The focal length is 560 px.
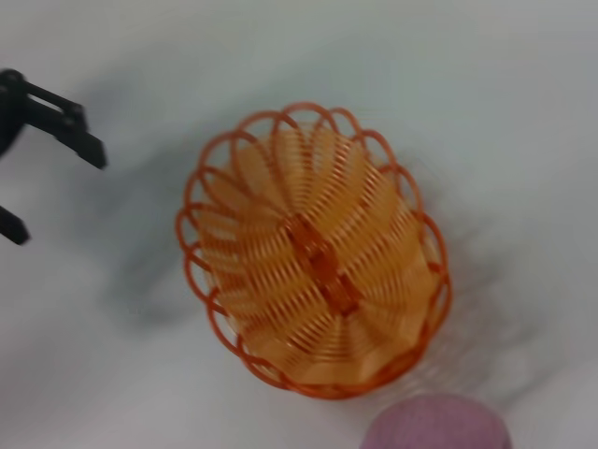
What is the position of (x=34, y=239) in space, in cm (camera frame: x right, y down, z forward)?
(-19.1, 1.0, 40.4)

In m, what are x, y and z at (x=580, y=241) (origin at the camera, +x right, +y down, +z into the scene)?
(0.132, 0.008, 0.274)

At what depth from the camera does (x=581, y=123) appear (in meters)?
0.307

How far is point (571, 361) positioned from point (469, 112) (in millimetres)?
154

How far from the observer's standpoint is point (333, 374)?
26.1 cm

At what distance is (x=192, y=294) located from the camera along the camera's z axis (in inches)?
13.13

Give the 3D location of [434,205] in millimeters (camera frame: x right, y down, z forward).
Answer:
(71, -11, 311)

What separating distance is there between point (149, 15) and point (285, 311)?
1.122ft

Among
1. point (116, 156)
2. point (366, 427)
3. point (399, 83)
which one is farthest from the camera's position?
point (116, 156)

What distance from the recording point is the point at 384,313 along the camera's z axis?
273 mm

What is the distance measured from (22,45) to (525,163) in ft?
1.598

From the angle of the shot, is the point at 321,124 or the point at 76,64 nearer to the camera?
the point at 321,124

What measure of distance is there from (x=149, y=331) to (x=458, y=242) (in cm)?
18.1

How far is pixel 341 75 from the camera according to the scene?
1.274 feet

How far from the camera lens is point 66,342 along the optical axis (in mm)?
346

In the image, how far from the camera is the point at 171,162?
0.400 m

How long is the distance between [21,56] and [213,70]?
0.231m

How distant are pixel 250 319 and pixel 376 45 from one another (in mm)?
217

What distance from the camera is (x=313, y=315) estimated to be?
28.8 cm

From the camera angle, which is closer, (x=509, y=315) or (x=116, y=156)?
(x=509, y=315)

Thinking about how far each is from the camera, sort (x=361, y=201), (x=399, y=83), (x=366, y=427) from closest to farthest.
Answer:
1. (x=366, y=427)
2. (x=361, y=201)
3. (x=399, y=83)

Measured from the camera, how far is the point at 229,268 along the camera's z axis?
30.4cm

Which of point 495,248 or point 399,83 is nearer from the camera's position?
point 495,248
